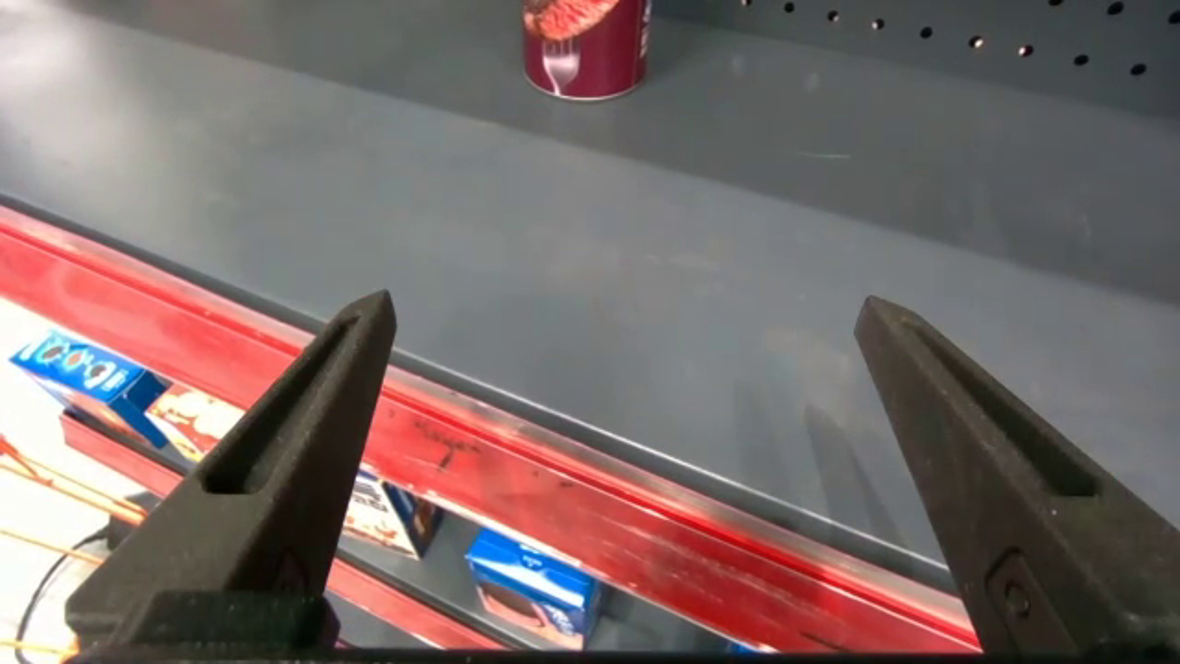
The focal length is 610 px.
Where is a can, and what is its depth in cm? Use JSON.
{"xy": [587, 41], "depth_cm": 26.6}
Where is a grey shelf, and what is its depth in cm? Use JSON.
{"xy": [699, 240], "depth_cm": 21.0}
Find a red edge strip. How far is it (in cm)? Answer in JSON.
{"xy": [554, 498], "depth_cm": 16.9}
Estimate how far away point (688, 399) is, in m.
0.17
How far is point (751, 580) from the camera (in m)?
0.15
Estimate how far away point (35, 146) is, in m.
0.25
